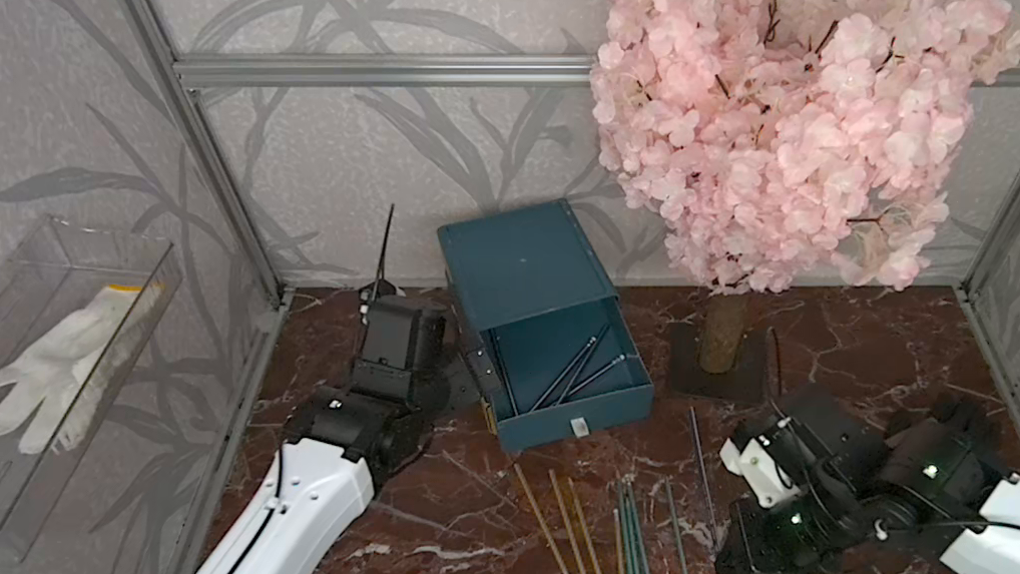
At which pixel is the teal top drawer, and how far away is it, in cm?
(576, 373), 91.3 cm
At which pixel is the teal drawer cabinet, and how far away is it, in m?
(559, 348), 0.932 m
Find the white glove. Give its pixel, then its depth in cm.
(60, 385), 68.5 cm
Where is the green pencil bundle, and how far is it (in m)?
(635, 540), 0.937 m
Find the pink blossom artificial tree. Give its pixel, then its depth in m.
(774, 125), 0.635 m
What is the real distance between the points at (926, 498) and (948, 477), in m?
0.026
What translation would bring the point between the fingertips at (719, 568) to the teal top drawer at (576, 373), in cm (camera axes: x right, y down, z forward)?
-14.2, -18.1, 20.4
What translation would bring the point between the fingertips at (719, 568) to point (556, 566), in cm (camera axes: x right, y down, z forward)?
-16.7, 6.1, 21.2
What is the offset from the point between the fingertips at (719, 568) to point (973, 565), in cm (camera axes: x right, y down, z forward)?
12.0, -7.3, -23.9
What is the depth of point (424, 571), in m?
0.920
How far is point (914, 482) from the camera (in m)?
0.482
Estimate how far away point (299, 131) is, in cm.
104.8
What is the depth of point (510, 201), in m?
1.146
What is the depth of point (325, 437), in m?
0.539
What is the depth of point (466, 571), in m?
0.915
